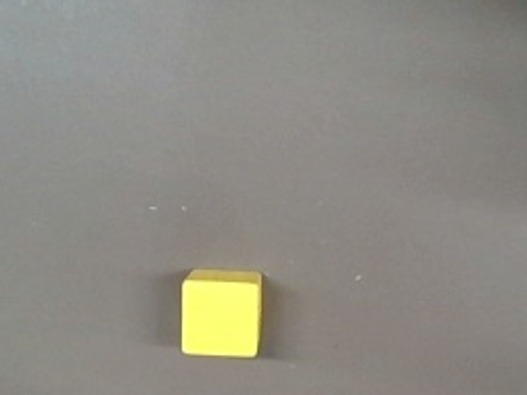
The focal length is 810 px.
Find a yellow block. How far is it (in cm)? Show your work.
Location: (220, 301)
Opposite edges: (222, 270), (222, 356)
Span in the image = 356 − 270 = 86 px
Actual span ≈ 5.6 cm
Distance = focal length × actual span / span in the image = 810 × 5.6 / 86 = 52.7 cm
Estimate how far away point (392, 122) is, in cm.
54.5
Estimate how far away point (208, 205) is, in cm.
55.8
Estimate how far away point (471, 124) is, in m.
0.545
